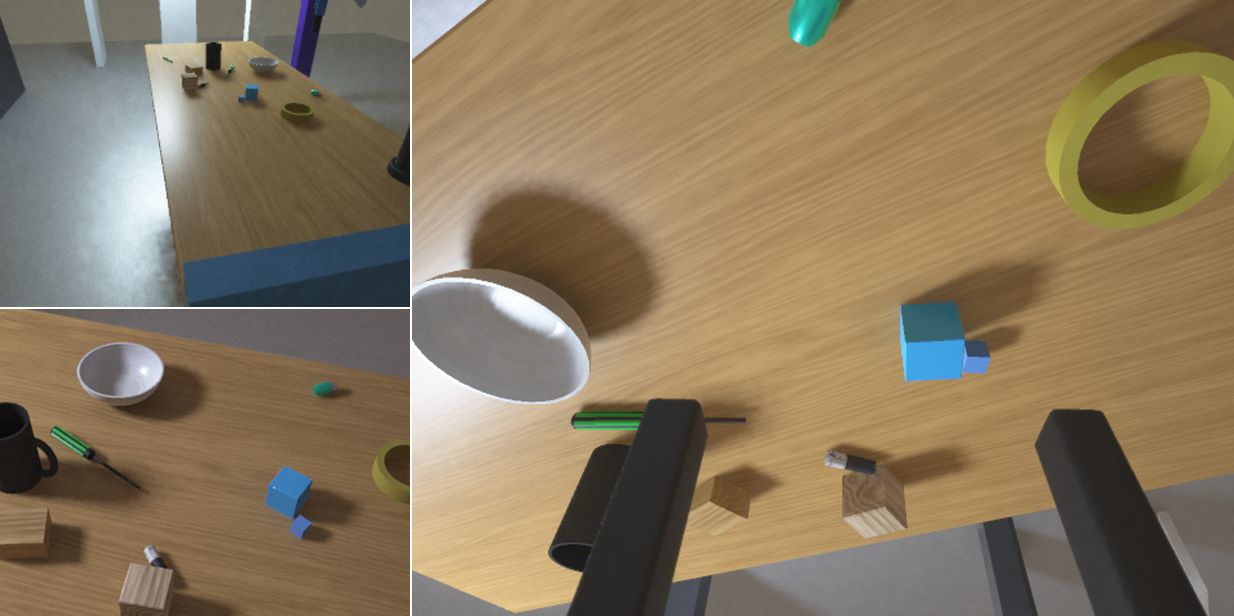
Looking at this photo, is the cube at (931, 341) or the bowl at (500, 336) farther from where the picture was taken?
bowl
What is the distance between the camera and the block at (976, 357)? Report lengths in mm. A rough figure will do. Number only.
375
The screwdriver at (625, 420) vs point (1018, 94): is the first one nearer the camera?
No
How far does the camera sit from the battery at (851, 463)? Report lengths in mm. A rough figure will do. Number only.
485
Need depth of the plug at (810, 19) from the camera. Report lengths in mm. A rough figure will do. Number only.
232
